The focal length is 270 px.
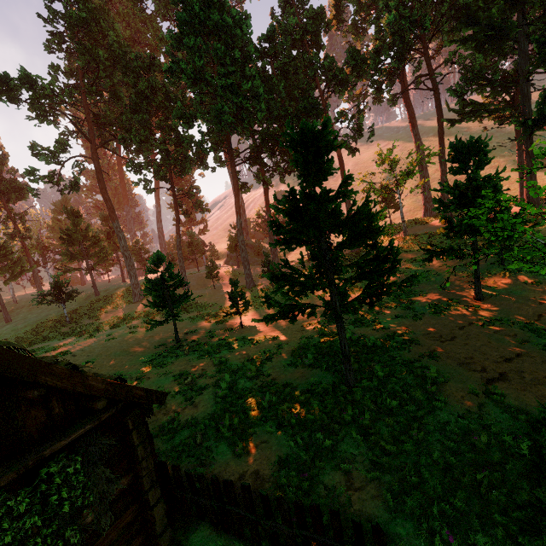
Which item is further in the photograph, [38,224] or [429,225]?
[38,224]

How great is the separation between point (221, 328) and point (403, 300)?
1259 centimetres

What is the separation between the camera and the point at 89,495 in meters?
5.18

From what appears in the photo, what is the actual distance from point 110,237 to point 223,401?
128 feet

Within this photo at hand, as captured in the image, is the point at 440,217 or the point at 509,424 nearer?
the point at 509,424

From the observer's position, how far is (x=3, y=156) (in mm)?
37344

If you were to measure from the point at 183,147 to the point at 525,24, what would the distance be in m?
31.0

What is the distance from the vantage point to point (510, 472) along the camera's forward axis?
19.4 feet

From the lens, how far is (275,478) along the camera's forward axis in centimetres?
721

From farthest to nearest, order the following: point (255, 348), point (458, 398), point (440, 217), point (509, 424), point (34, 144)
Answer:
point (34, 144)
point (440, 217)
point (255, 348)
point (458, 398)
point (509, 424)

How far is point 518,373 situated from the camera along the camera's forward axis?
354 inches

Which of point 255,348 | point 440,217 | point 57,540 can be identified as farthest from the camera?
point 440,217

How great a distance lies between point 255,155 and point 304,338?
19.4m

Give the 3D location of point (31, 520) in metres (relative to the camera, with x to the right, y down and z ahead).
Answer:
(-3.85, 3.96, 4.36)

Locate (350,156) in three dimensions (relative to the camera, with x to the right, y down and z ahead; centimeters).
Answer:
(2012, -3034, 7112)

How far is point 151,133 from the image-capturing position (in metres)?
27.8

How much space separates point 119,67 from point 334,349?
115ft

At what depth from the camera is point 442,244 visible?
23828mm

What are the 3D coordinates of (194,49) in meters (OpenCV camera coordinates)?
(-6.73, -19.09, 23.27)

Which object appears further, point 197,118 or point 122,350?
point 197,118

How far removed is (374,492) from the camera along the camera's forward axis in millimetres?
6164

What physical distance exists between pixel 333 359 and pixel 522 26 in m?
31.0

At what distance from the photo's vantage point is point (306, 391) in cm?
998
